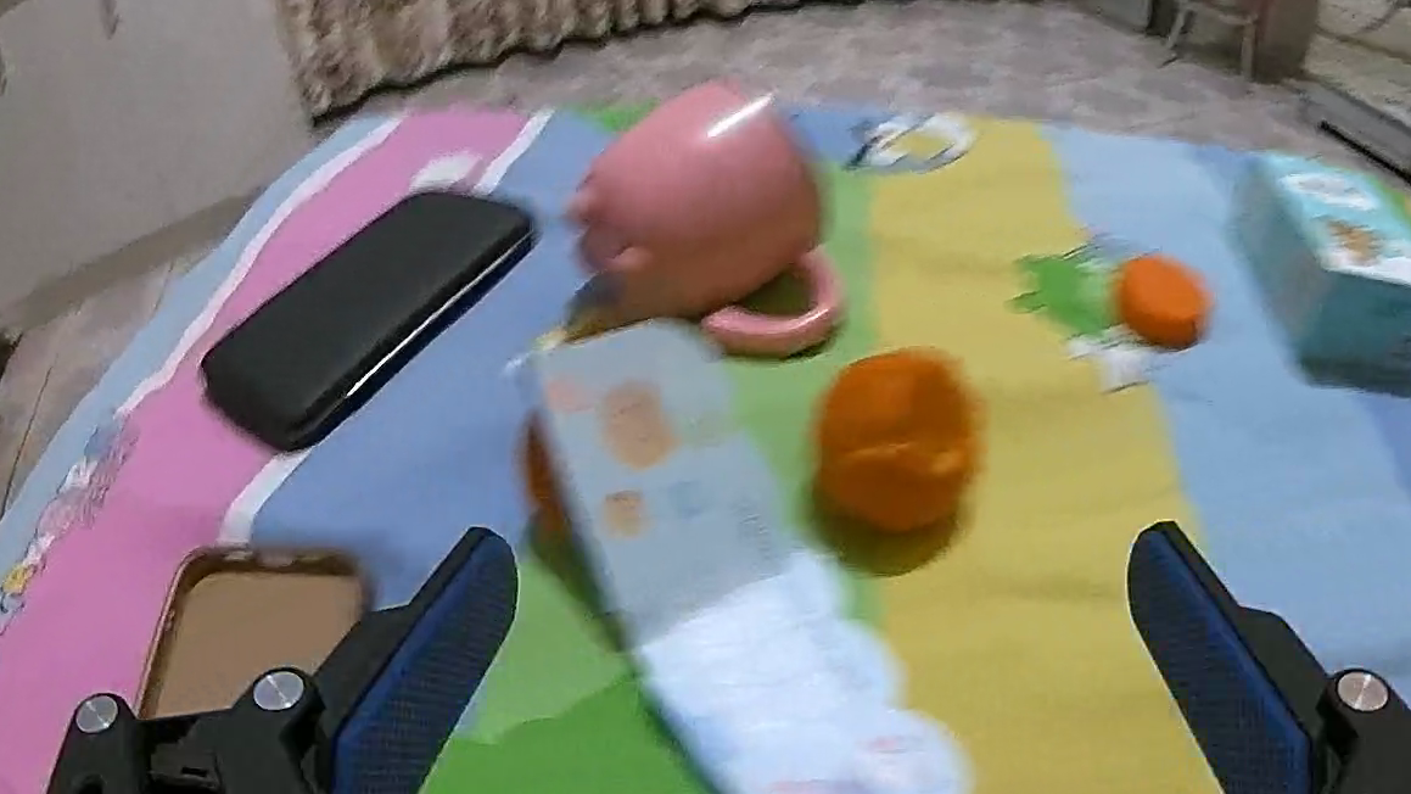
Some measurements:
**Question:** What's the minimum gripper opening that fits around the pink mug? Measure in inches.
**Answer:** 3.1

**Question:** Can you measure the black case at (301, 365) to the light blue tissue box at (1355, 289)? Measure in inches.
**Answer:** 15.4

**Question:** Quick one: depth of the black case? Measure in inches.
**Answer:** 8.9

